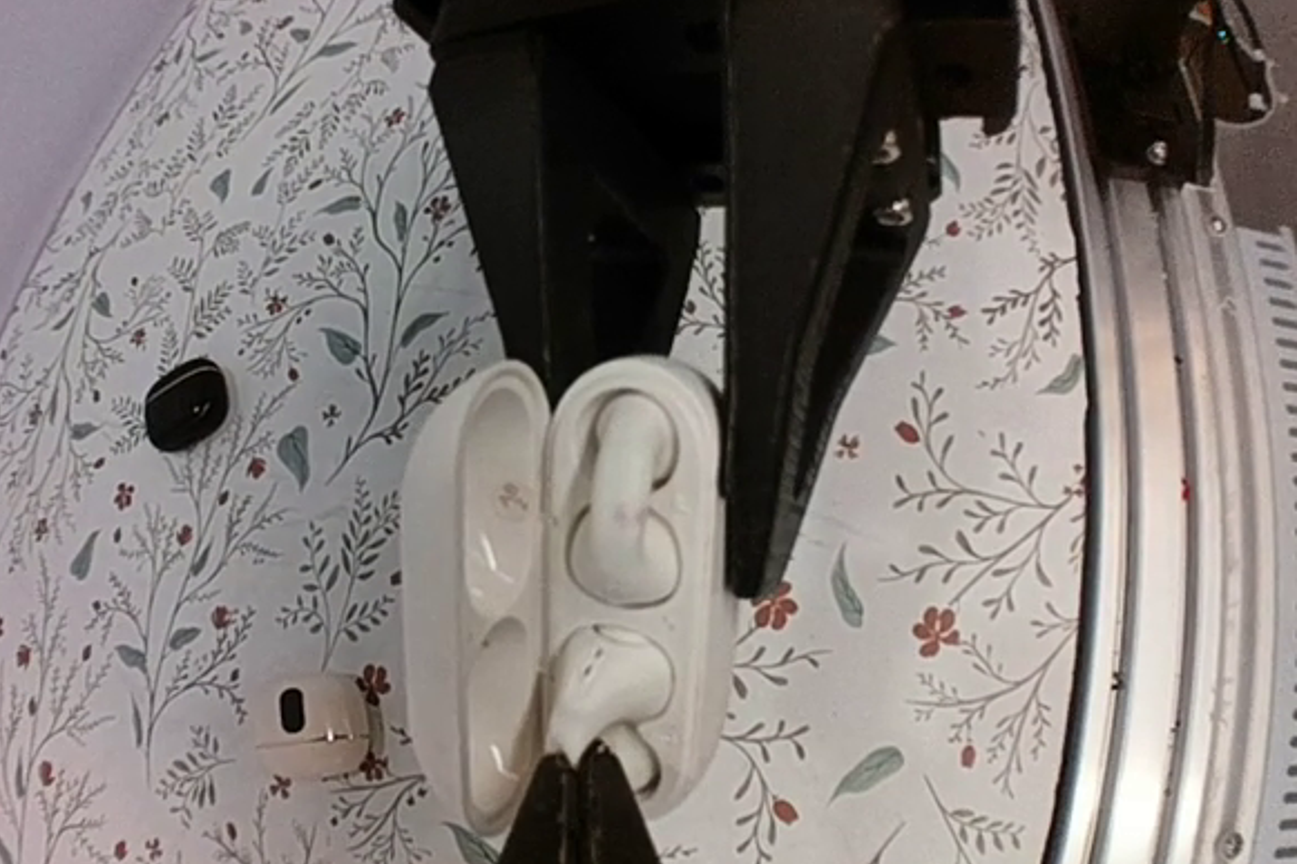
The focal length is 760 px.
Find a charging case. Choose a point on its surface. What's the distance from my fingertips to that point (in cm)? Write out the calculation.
Where the fingertips would meet: at (579, 781), depth ≈ 9.4 cm
Charging case: at (501, 467), depth ≈ 9.4 cm
Forward = object depth − fingertip depth = 9.4 − 9.4 = 0.0 cm
Right of the fingertips ≈ -1.0 cm
Down from the fingertips ≈ -4.3 cm
Distance = √(forward² + right² + down²) = √(0.0² + (-1.0)² + (-4.3)²) = 4.4 cm
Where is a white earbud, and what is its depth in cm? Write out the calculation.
Pixel: (623, 557)
Edges: (625, 396), (625, 606)
Size in the image = 606 − 396 = 210 px
Physical size ≈ 2.7 cm
Distance = focal length × physical size / size in the image = 760 × 2.7 / 210 = 9.8 cm
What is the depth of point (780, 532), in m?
0.096
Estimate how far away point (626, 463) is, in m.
0.092
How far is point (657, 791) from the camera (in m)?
0.094
